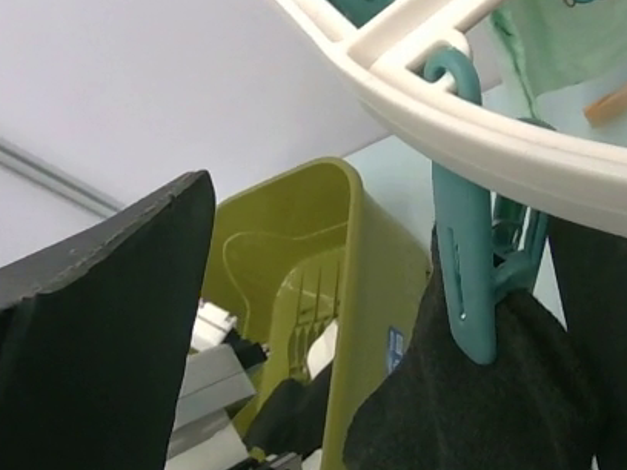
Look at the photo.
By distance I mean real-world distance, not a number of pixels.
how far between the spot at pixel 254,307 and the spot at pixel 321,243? 12.4 centimetres
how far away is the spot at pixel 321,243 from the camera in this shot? 78.2 centimetres
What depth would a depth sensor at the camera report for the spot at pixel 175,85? 73.1 centimetres
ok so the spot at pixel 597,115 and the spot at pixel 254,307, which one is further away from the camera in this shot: the spot at pixel 254,307
